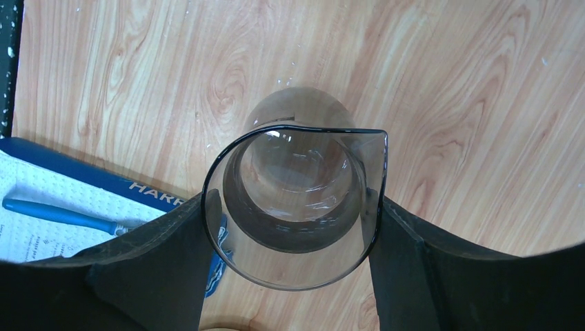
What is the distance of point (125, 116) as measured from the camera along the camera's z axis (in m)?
0.248

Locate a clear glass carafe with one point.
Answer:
(296,172)

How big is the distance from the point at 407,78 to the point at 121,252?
24.2 cm

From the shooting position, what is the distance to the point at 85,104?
244 mm

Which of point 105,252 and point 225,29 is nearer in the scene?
point 105,252

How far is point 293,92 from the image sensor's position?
24.7cm

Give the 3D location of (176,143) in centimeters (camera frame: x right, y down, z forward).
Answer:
(-9.8, -1.7, 25.5)

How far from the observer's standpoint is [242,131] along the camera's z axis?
25.4cm

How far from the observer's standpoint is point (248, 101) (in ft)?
0.813

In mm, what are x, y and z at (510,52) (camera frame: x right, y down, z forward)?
(184, -93, 244)

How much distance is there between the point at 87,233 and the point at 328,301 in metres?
0.230

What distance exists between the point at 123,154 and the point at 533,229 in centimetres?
39.2

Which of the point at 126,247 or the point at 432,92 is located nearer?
the point at 126,247

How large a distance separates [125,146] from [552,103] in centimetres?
37.4

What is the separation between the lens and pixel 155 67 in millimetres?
239

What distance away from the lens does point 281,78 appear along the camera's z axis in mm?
244

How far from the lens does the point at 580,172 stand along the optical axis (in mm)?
274

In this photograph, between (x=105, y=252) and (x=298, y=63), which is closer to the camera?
(x=105, y=252)
